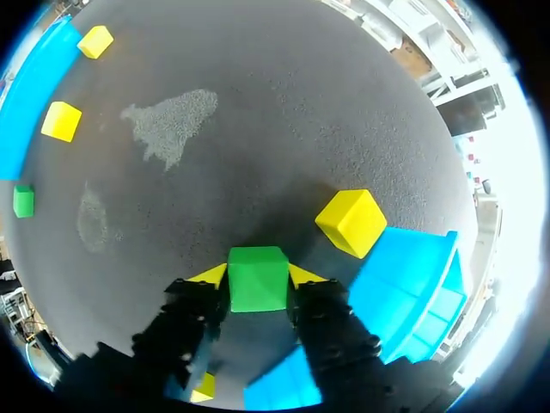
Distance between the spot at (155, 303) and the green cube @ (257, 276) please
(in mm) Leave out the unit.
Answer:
87
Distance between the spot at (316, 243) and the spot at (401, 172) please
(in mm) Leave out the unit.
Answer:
98
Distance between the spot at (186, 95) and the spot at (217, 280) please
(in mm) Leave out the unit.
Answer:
114
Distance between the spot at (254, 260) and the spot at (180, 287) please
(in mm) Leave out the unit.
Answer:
39
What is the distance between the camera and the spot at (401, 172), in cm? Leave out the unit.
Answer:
12.1
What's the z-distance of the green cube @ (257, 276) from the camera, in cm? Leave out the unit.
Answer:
8.2
